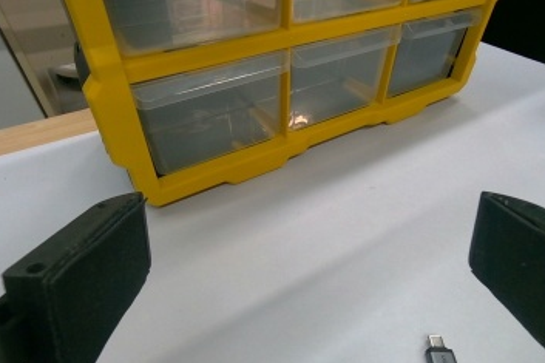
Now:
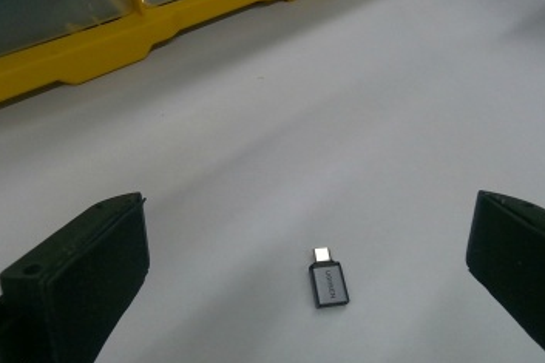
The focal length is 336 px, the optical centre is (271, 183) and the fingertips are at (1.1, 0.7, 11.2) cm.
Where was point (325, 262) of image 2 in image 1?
[439, 348]
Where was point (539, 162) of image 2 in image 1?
out of view
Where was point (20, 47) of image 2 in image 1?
[206, 158]
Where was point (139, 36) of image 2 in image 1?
[281, 152]
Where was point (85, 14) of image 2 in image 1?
[248, 137]
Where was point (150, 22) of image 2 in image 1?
[291, 143]
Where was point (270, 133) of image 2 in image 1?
[384, 234]
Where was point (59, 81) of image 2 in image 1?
[225, 181]
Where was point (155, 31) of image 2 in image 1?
[292, 149]
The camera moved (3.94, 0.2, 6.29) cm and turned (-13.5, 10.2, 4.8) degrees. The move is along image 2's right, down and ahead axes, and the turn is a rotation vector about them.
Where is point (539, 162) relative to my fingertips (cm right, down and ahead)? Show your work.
Match in image 1: out of view, so can't triangulate
Depth ~ 20.4 cm
Right of the camera ~ 16.5 cm
Down from the camera ~ -1.2 cm
From the fingertips = (right, down, depth) - fingertips = (16.5, -1.2, 20.4) - (1.1, 0.7, 11.2) = (15.4, -1.9, 9.2) cm
Is that point where the fingertips would close? no
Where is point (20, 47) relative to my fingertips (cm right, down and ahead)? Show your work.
Match in image 1: (206, 158)
Lens distortion: small
Corrected for the turn = (206, 158) rotated by (13.5, -10.2, -4.8) degrees = (130, 81)
Shift in x = 130 - 20 = 110 px
Pixels from centre = 130 - 271 = -141 px
Depth = (focal length * move right - pixels from centre * move ahead) / shift = (336 * 3.94 - (-141) * 6.29) / 110 = (1323.84 - (-886.89)) / 110 = 2210.73 / 110 = 20.1 cm
Right of the camera ~ -15.2 cm
Down from the camera ~ -8.3 cm
From the fingertips = (right, down, depth) - fingertips = (-15.2, -8.3, 20.1) - (1.1, 0.7, 11.2) = (-16.3, -9.0, 8.9) cm
Is that point where the fingertips would close? no
